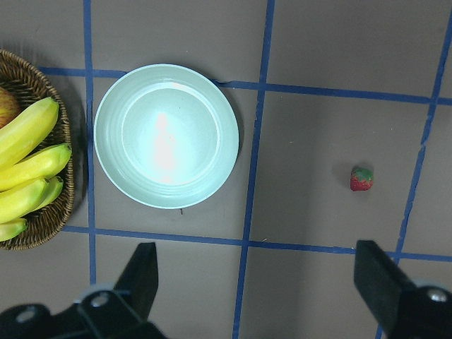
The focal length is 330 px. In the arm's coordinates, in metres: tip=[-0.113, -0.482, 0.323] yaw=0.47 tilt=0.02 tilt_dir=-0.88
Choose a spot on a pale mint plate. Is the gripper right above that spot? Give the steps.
Pale mint plate: at (167, 131)
Going straight down, the gripper lands at: (243, 144)
Gap right in the image ≈ -0.107 m
Gap up in the image ≈ 0.022 m
Image right, in the arm's axes = (cos(yaw), sin(yaw)) = (cos(0.47), sin(0.47)) = (0.892, 0.453)
Image up, in the arm's axes = (-sin(yaw), cos(yaw)) = (-0.453, 0.892)
Move = gap right * image right + gap up * image up = -0.107 * (0.892, 0.453) + 0.022 * (-0.453, 0.892) = (-0.105, -0.029) m
Target = tip + move = (-0.113, -0.482) + (-0.105, -0.029) = (-0.218, -0.511) m
Distance to move = sqrt((-0.105)^2 + (-0.029)^2) = 0.109 m
Lined up (within 0.02 m)? 0.109 >= 0.02, so no
